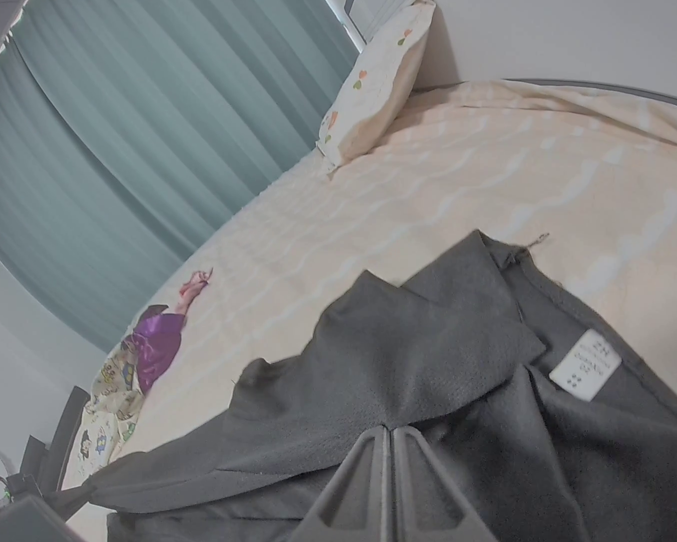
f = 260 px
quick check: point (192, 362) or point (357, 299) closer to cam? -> Point (357, 299).
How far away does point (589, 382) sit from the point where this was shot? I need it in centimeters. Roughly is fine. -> 7cm.
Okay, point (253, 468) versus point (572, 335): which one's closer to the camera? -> Point (572, 335).
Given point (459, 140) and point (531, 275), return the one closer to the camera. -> Point (531, 275).
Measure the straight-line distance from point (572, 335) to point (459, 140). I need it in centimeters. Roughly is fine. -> 34cm.
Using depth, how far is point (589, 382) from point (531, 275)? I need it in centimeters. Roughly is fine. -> 7cm.
